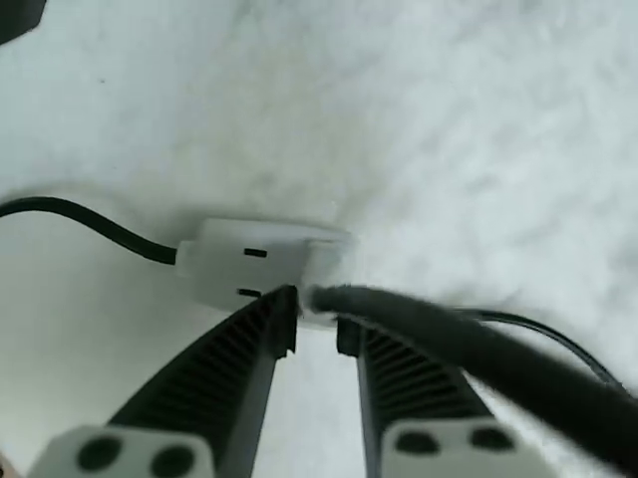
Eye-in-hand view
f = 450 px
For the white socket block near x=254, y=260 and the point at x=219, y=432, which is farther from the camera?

white socket block near x=254, y=260

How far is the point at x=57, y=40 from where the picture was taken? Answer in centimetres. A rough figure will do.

16

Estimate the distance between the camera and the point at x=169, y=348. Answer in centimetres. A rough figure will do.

16

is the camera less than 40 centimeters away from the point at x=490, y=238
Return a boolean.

True

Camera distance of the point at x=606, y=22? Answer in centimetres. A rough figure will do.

16

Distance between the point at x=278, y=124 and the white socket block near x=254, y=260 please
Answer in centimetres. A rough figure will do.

5

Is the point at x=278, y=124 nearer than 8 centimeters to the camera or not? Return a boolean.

False

